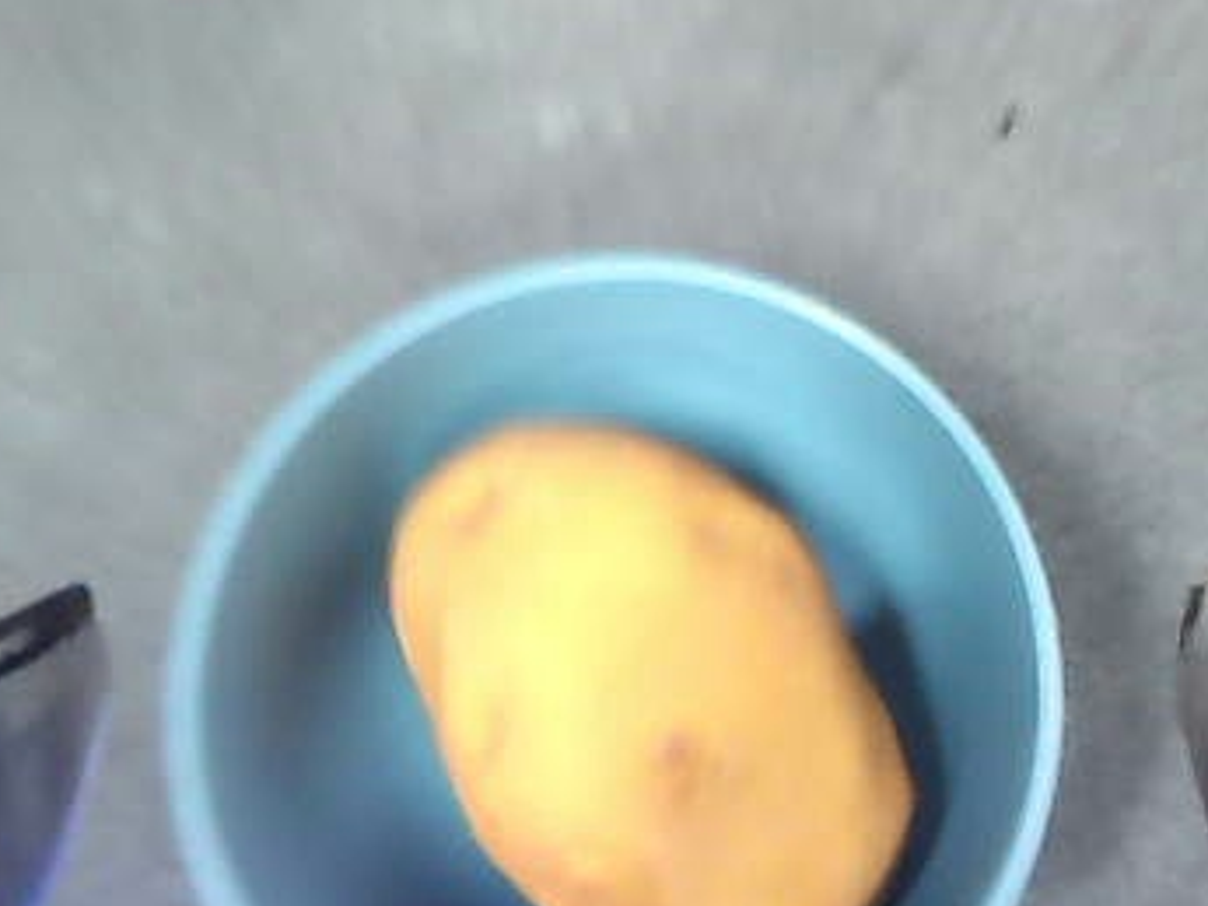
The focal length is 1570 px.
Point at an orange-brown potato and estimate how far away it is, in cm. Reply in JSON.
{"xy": [653, 715], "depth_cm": 21.4}
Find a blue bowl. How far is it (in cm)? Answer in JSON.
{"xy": [285, 697], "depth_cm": 23.7}
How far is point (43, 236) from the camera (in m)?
0.314
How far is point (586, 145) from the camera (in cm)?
31.1
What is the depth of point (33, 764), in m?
0.113
